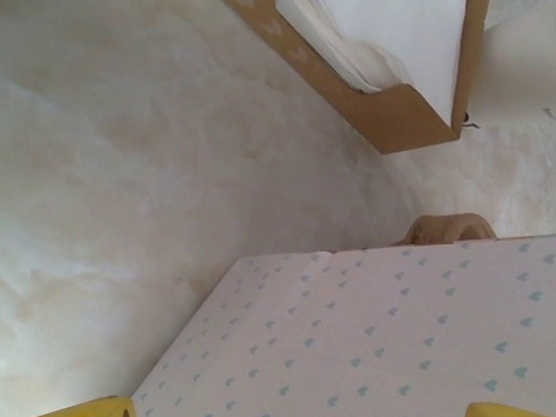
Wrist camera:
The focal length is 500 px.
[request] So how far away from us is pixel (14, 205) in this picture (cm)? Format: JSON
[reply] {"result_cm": 18.9}
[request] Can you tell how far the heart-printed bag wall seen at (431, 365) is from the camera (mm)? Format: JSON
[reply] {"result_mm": 136}
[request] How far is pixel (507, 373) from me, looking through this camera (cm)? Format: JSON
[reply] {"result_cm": 12.2}
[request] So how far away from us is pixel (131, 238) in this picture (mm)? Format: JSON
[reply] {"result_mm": 218}
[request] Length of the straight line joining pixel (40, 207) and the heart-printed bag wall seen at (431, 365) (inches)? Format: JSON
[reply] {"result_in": 6.1}
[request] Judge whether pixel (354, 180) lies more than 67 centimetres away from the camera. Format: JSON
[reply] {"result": false}
